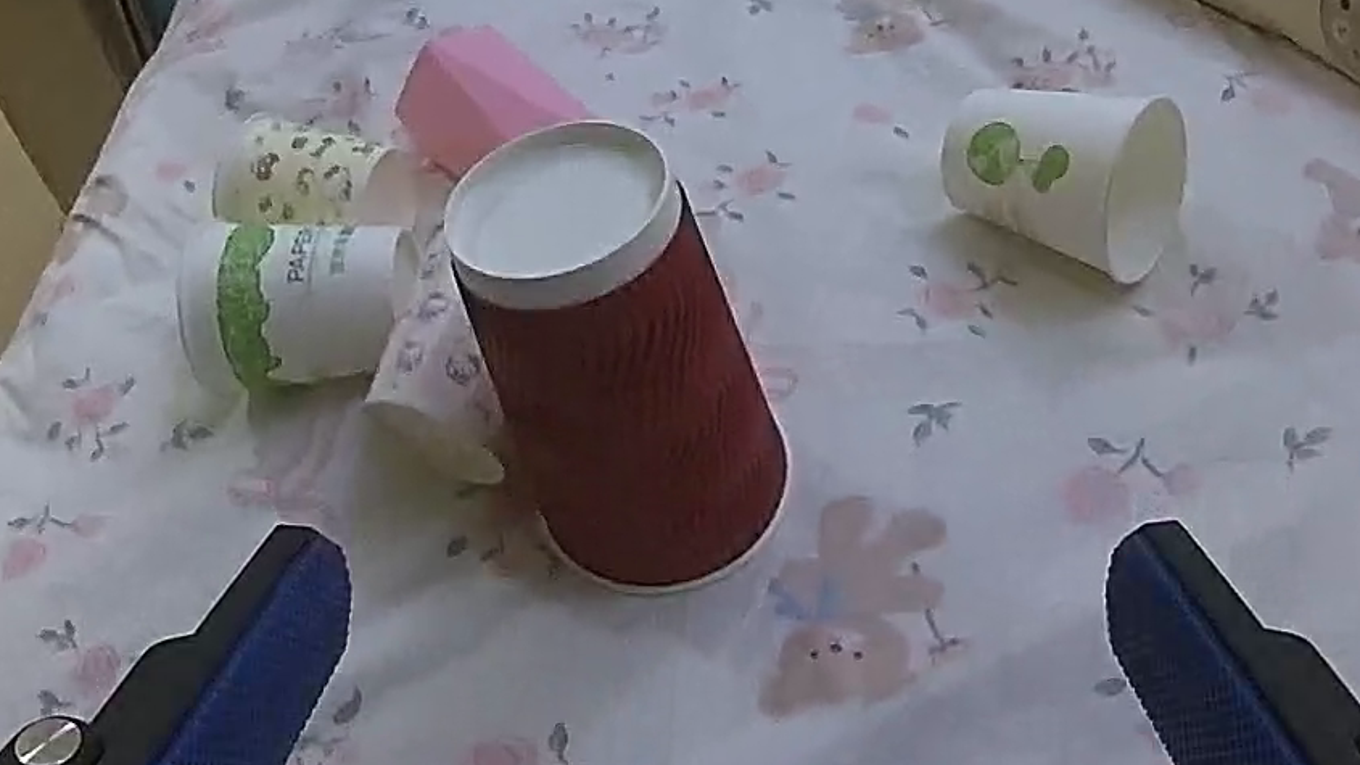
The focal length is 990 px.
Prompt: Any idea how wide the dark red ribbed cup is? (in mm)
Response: To fit around the dark red ribbed cup, the fingers should spread 64 mm.

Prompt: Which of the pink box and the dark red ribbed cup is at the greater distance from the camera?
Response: Of the pair the pink box and the dark red ribbed cup, the one farther out is the pink box.

